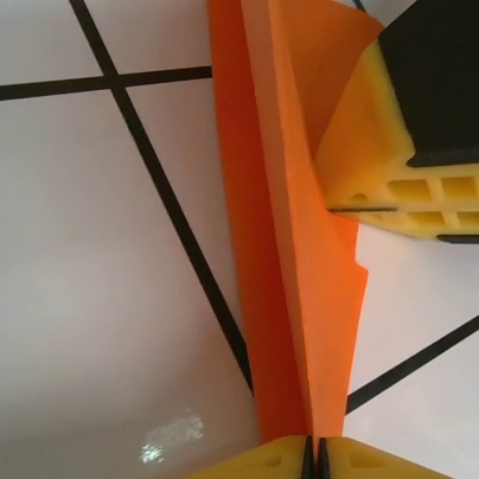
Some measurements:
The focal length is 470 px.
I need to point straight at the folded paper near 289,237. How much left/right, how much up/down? 0.3 inches to the left and 1.3 inches up
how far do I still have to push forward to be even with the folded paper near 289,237 1.5 inches
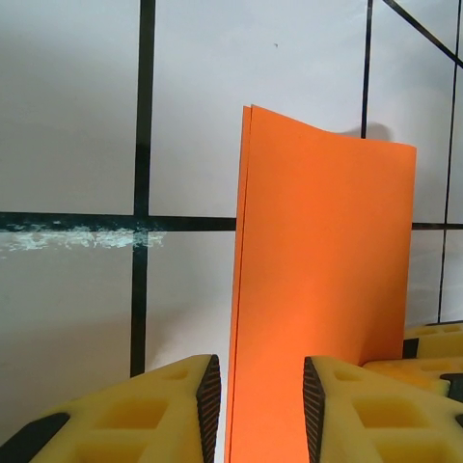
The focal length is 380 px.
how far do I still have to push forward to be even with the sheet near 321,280 2.0 inches
